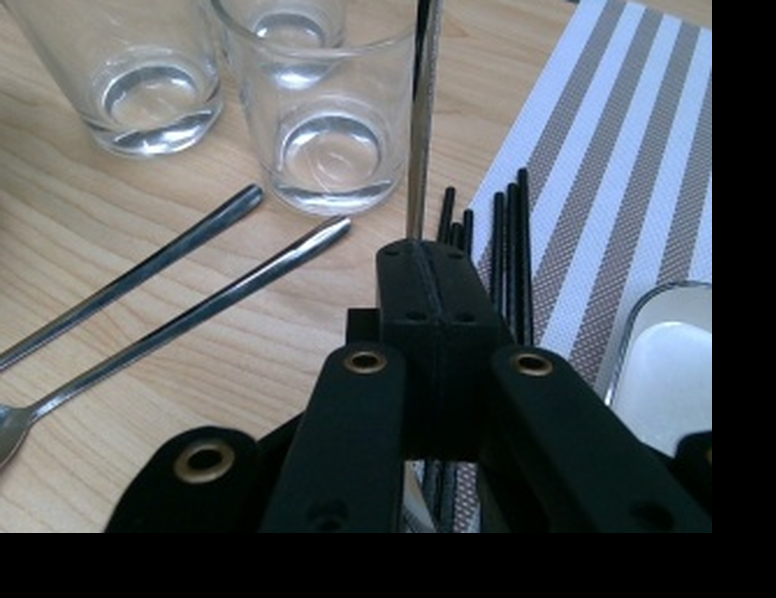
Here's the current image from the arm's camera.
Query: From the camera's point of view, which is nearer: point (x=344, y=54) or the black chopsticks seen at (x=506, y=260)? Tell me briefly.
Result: Closer: point (x=344, y=54)
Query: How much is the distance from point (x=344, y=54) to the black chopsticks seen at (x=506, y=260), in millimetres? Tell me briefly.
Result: Somewhere around 105 mm.
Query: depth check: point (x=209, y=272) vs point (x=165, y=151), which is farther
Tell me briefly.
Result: Point (x=165, y=151) is farther.
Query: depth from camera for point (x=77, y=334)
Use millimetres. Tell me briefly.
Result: Roughly 189 mm from the viewpoint.
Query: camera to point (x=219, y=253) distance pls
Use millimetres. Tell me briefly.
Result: About 207 mm from the camera.
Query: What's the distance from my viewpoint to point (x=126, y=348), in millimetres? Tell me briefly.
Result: Approximately 185 mm.
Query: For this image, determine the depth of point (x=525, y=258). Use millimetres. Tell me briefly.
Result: Roughly 201 mm.
